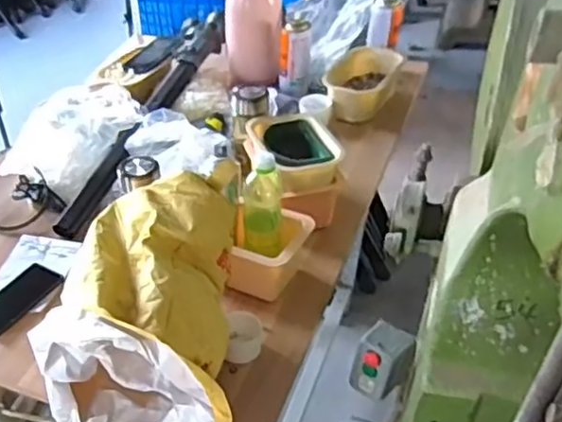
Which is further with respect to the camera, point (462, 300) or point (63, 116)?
point (63, 116)

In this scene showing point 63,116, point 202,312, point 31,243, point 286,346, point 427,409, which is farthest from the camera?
point 63,116

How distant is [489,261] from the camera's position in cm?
60.7

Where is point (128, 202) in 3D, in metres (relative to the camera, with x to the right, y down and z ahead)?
(-0.212, -0.013, 0.875)

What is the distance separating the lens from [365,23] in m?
1.614

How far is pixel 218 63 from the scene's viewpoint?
5.355 ft

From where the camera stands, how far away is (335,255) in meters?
1.156

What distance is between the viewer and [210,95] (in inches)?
58.15

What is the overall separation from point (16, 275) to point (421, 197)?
686mm

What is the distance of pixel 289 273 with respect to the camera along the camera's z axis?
3.607 feet

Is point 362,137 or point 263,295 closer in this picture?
point 263,295

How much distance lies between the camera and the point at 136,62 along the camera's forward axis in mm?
1574

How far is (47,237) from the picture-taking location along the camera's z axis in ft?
3.801

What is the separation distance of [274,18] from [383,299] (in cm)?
100.2

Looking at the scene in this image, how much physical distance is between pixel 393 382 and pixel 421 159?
11.23 inches

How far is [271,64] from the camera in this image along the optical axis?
1561 mm

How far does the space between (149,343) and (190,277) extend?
0.551 ft

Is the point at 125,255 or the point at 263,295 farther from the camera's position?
the point at 263,295

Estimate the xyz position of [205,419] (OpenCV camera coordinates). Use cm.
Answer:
(-8.8, 25.0, 73.6)

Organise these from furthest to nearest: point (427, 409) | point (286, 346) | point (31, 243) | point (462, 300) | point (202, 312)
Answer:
point (31, 243) > point (286, 346) > point (202, 312) > point (427, 409) > point (462, 300)

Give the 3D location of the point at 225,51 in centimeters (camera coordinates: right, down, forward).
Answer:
(-14.8, -38.5, 166.6)

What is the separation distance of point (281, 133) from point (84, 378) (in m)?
0.665

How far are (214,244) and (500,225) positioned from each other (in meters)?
0.411
